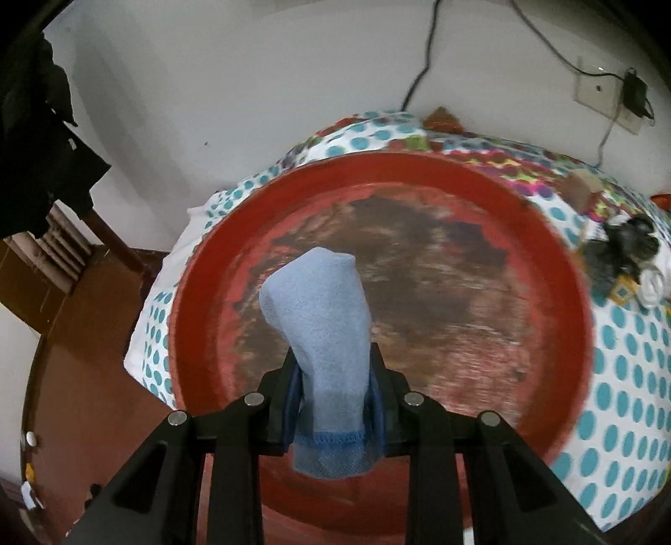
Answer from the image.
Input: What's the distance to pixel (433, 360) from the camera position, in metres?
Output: roughly 0.162 m
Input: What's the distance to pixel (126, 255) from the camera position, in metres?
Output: roughly 0.713 m
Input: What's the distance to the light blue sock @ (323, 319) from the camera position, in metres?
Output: roughly 0.098 m
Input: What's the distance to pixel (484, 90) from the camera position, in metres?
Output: roughly 0.258 m
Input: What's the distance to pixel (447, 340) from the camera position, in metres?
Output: roughly 0.167 m
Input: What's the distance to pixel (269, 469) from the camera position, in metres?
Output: roughly 0.135 m
